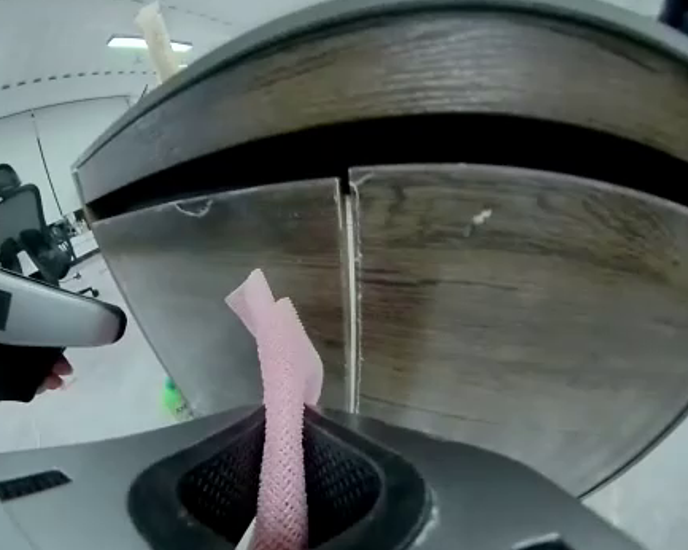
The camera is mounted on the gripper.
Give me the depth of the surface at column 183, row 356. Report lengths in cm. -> around 30.9 centimeters
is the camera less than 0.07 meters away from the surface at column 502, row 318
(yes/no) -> no
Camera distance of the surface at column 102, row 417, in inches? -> around 20.6 inches
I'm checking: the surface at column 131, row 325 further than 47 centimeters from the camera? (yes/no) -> yes
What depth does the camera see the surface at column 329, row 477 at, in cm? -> around 6.6 centimeters
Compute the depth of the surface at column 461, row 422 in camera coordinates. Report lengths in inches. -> around 8.0 inches
